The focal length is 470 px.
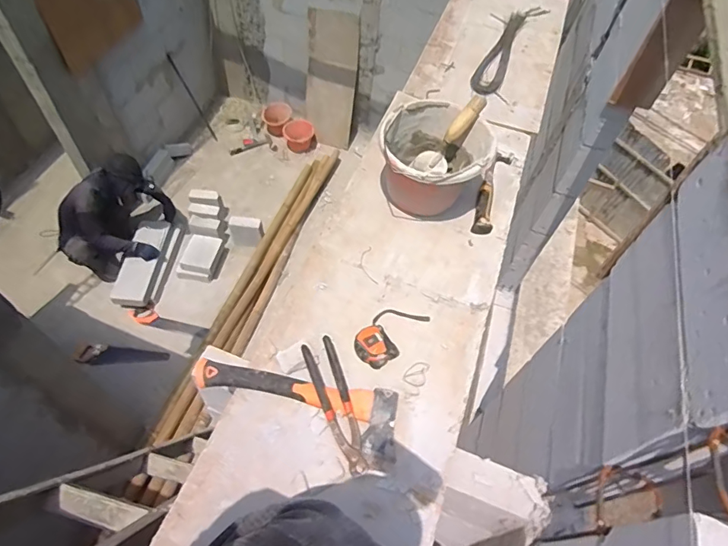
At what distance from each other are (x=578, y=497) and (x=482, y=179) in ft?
2.247

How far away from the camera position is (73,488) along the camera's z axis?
1298 mm

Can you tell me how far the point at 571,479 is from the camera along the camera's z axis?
80.2 centimetres

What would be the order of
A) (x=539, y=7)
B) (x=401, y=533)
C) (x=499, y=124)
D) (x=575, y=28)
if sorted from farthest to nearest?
1. (x=575, y=28)
2. (x=539, y=7)
3. (x=499, y=124)
4. (x=401, y=533)

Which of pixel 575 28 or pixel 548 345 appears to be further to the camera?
pixel 575 28

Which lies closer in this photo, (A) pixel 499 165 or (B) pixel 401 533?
(B) pixel 401 533

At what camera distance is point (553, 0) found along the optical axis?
5.711ft

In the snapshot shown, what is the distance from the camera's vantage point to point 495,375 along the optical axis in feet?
6.278

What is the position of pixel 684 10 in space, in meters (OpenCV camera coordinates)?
(0.726, -0.594, 1.116)

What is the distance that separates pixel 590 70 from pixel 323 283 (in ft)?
4.580

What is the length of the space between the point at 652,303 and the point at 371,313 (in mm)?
455

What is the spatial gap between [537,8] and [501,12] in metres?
0.138

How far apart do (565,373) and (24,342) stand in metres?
1.659

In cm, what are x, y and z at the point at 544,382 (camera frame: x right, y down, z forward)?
(40.9, 25.0, 110.1)

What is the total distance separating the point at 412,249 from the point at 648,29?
0.810 metres

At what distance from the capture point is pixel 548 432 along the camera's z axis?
965mm

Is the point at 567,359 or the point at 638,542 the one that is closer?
the point at 638,542

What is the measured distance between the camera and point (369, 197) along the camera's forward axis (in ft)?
3.539

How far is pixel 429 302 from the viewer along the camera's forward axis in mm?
947

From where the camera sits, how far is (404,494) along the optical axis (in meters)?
0.737

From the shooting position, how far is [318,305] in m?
0.908

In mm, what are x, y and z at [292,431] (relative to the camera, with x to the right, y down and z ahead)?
(-119, 261, 771)

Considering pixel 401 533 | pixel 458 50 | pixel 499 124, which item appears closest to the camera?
pixel 401 533
